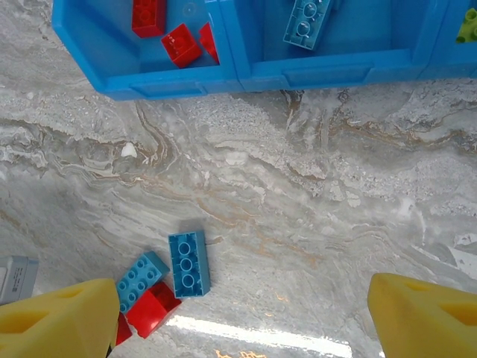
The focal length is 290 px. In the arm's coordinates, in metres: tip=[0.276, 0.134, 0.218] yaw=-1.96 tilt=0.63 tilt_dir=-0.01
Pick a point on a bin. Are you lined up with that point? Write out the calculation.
Bin: at (313, 73)
Where the gripper would land, going straight down: (296, 241)
Error right in the picture ≈ 0.026 m
Error up in the picture ≈ 0.145 m
Picture right, in the arm's axes = (cos(yaw), sin(yaw)) = (cos(-1.96), sin(-1.96)) = (-0.379, -0.925)
Picture up, in the arm's axes = (-sin(yaw), cos(yaw)) = (0.925, -0.379)
Move = error right × picture right + error up × picture up = 0.026 × (-0.379, -0.925) + 0.145 × (0.925, -0.379) = (0.124, -0.079) m
Goal = tip + move = (0.276, 0.134) + (0.124, -0.079) = (0.400, 0.055) m
Distance to move = √(0.124² + (-0.079)²) = 0.147 m
Lined up (within 0.02 m)? 0.147 ≥ 0.02, so no
